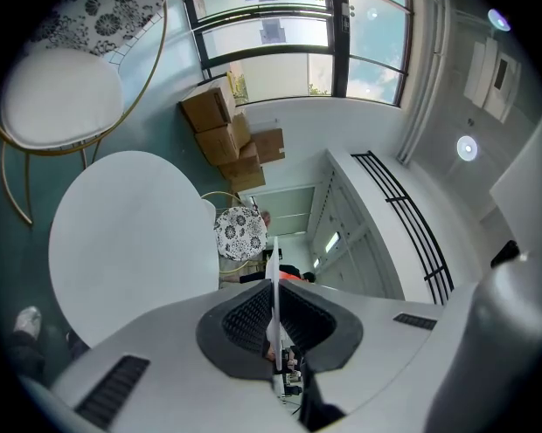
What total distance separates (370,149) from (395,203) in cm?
173.9

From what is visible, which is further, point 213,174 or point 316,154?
point 316,154

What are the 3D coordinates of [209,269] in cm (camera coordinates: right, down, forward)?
(-21.7, 18.7, 42.4)

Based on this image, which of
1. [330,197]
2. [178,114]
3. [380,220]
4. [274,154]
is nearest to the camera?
[178,114]

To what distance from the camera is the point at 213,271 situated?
445mm

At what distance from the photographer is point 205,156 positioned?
1.703 meters

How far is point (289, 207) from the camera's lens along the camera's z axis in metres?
4.493

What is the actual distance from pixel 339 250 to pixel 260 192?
9.320 feet

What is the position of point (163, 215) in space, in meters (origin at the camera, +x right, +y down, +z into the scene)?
(-0.262, -0.003, 0.270)

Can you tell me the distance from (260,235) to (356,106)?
10.318ft

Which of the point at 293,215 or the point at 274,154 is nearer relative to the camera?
the point at 274,154

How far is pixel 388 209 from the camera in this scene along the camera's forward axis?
172.9cm

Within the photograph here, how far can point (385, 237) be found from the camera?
1499mm

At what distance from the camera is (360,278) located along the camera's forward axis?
244.2 cm

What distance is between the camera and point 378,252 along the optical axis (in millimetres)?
1880

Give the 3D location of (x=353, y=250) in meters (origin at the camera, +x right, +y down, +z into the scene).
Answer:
(1.928, 0.812, 2.738)

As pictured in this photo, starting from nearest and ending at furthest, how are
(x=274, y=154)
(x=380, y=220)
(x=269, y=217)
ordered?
(x=380, y=220)
(x=274, y=154)
(x=269, y=217)

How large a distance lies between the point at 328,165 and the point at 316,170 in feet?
1.143

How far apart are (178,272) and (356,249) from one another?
10.585 ft

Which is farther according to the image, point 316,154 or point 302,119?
point 316,154

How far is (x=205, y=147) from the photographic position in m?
1.570

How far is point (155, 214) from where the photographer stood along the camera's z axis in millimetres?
246

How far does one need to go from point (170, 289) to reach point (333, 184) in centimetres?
382.7
